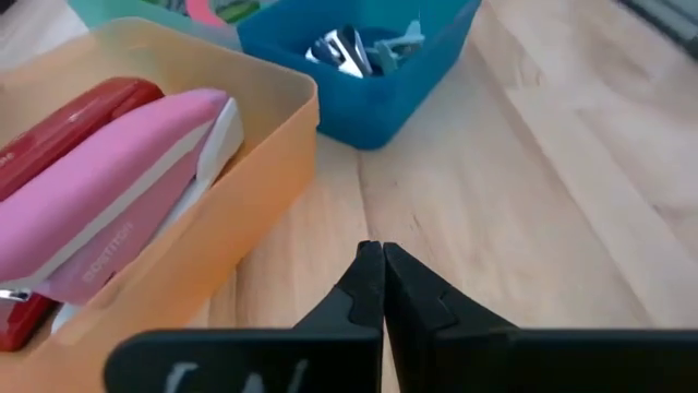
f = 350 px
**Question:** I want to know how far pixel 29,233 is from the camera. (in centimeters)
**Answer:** 13.2 cm.

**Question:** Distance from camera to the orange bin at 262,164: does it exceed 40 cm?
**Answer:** nope

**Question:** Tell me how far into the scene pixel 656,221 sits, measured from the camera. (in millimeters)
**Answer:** Depth: 211 mm.

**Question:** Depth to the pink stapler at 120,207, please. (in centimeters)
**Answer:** That's 16.4 cm.

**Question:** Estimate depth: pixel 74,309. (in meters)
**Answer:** The camera is 0.163 m from pixel 74,309.

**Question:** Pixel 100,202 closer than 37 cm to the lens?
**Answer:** yep

